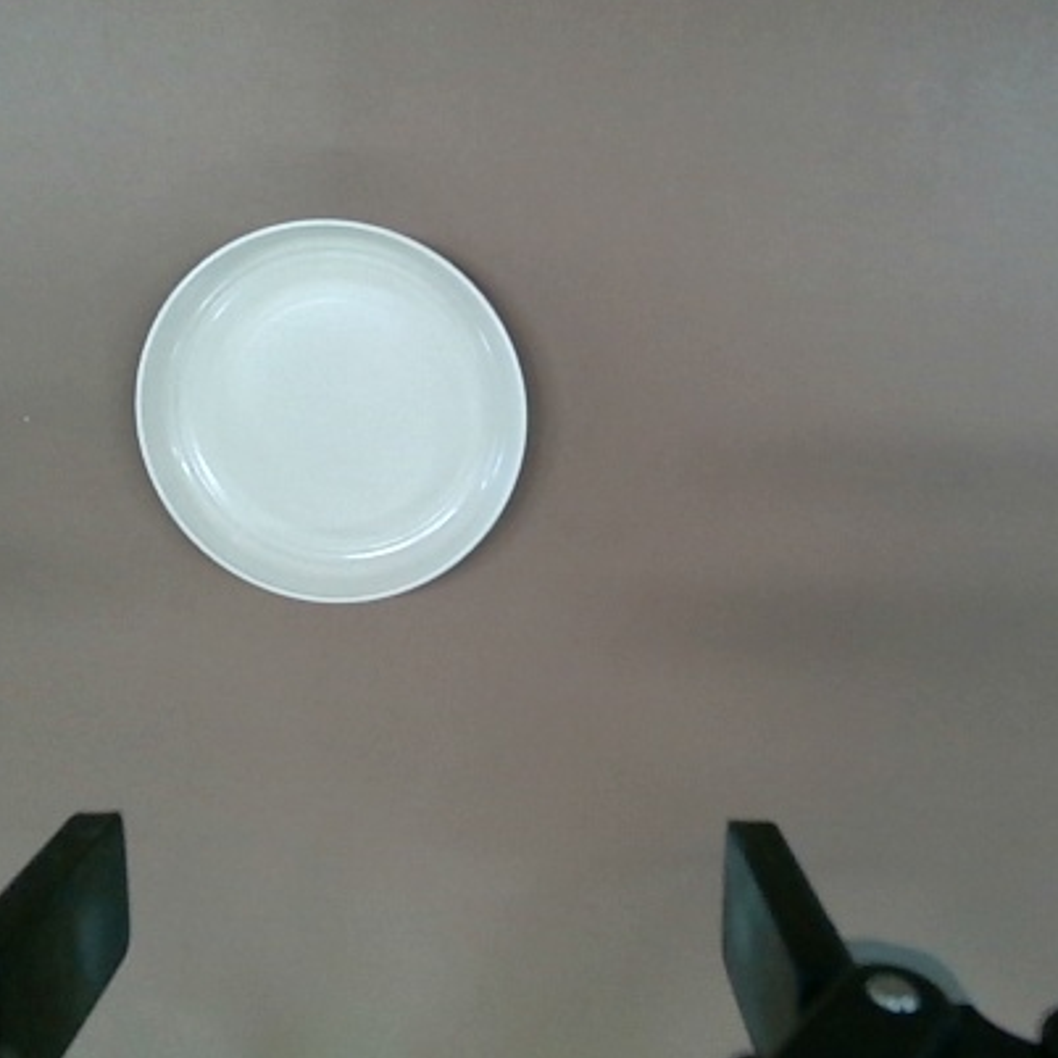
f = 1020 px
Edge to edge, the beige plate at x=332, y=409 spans 20.1cm.
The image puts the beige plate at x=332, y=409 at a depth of 54.0cm.
